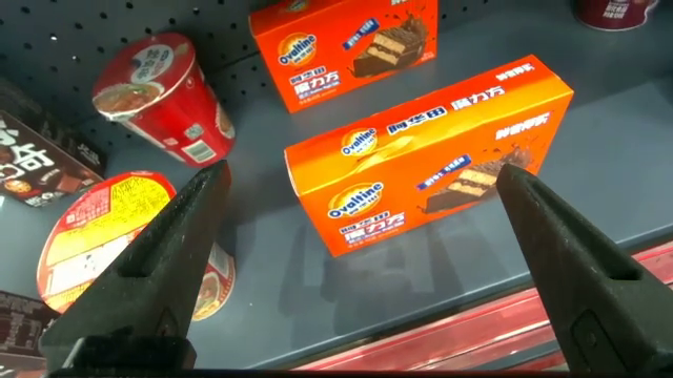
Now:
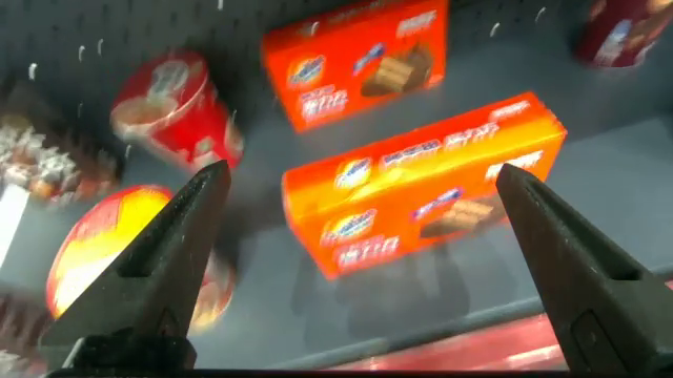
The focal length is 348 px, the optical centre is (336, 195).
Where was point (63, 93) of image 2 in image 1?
[37, 83]
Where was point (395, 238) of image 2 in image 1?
[401, 214]
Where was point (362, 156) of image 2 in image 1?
[366, 127]
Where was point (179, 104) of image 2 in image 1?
[164, 89]
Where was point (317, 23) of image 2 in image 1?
[304, 1]
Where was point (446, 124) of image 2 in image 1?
[450, 90]
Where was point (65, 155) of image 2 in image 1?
[42, 153]
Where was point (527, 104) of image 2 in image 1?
[531, 66]
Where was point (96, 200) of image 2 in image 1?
[81, 193]
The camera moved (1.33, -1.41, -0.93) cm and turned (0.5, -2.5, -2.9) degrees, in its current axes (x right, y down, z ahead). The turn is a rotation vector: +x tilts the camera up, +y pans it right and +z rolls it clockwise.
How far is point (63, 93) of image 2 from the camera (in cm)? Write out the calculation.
In image 1: (37, 83)
Lens distortion: small
Without the rotation = (37, 83) rotated by (-0.5, 2.5, 2.9) degrees = (69, 76)
Disparity in y = 76 - 93 = -17 px
Pixels from centre = 76 - 195 = -119 px
Depth = (focal length · move down - pixels from centre · move ahead) / disparity = (348 · (-1.41) - (-119) · (-0.93)) / (-17) = (-490.68 - 110.67) / (-17) = -601.35 / (-17) = 35.4 cm
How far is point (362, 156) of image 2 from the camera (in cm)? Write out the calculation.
In image 1: (366, 127)
Lens distortion: small
Without the rotation = (366, 127) rotated by (-0.5, 2.5, 2.9) degrees = (385, 132)
Disparity in y = 132 - 156 = -24 px
Pixels from centre = 132 - 195 = -63 px
Depth = (focal length · move down - pixels from centre · move ahead) / disparity = (348 · (-1.41) - (-63) · (-0.93)) / (-24) = (-490.68 - 58.59) / (-24) = -549.27 / (-24) = 22.9 cm
